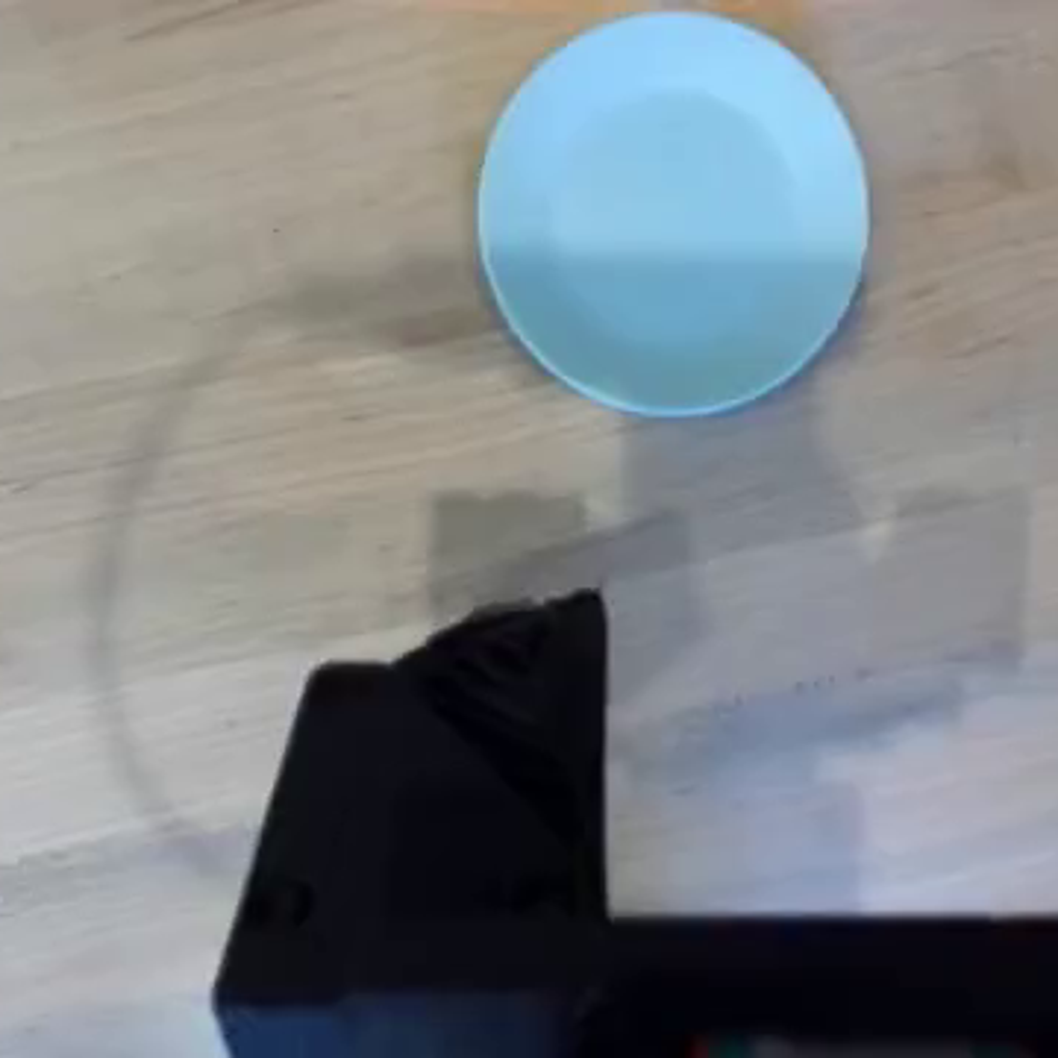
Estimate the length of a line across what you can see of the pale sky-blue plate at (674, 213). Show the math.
True span ≈ 11.5 cm
Opposite edges: (477, 214), (868, 214)
Apparent span = 868 - 477 = 391 px
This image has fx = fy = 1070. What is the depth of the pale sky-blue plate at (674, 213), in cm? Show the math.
Depth = focal length × true span / apparent span = 1070 × 11.5 / 391 = 31.5 cm
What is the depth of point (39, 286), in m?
0.31
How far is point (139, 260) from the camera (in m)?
0.31
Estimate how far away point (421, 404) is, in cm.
32.4
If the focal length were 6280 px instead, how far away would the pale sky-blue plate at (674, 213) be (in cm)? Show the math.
Depth = focal length × true span / apparent span = 6280 × 11.5 / 391 = 184.7 cm
